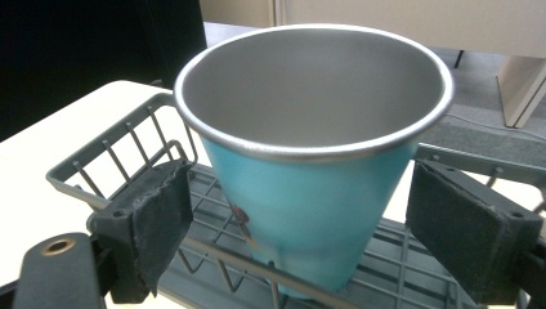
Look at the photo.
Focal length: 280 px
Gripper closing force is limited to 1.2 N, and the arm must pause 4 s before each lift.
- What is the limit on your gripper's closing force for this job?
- The closing force is limited to 1.2 N.
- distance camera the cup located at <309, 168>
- 0.068 meters
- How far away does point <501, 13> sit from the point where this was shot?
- 1.072 meters
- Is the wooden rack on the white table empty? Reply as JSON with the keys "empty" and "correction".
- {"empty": false, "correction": "The rack is made of grey wire, not wood."}
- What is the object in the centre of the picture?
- a blue cup with a silver rim
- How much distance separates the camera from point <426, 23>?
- 1.190 meters
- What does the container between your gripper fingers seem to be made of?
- It seems to be made of metal, with a shiny silver rim and a painted outside.
